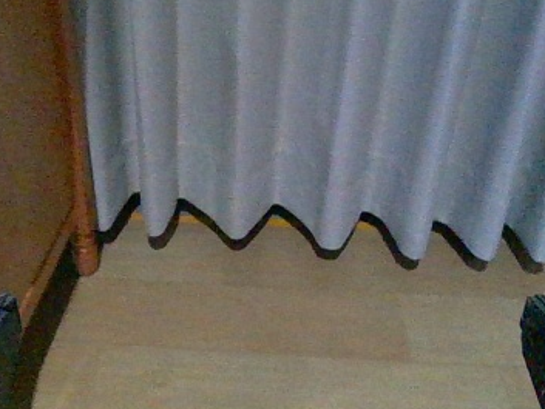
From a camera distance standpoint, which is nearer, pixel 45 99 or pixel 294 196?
pixel 45 99

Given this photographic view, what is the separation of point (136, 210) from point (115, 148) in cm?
17.2

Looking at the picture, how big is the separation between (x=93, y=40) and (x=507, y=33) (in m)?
0.542

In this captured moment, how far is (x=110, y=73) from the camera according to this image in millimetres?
840

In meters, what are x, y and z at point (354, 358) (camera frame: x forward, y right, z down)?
(0.807, 0.103, 0.197)

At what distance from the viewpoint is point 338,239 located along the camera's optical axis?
3.170 feet

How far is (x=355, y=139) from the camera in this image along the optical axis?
88.1cm

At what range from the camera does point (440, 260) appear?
97.9 cm

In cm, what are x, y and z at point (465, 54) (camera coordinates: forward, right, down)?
(77.6, 23.7, -18.6)

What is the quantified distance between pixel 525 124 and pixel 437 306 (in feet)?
0.901

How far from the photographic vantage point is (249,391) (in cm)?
75.5

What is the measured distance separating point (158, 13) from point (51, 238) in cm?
31.4

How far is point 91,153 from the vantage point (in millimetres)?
866

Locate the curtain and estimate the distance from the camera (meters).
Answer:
[372,17], 0.776 meters

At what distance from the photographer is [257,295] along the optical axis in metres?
0.893

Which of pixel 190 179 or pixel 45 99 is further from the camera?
pixel 190 179

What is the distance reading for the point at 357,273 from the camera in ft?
3.091
